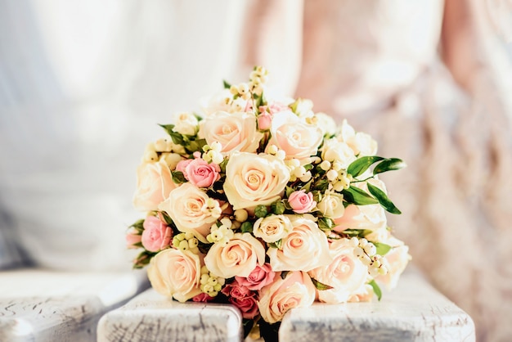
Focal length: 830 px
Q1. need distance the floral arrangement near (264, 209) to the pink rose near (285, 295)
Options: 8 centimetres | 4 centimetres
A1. 8 centimetres

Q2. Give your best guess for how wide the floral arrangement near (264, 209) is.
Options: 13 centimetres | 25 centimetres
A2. 25 centimetres

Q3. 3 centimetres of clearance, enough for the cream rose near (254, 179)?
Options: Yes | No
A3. No

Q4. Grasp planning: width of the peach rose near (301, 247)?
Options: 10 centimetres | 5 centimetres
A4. 5 centimetres

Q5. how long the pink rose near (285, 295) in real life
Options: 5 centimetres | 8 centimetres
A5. 5 centimetres

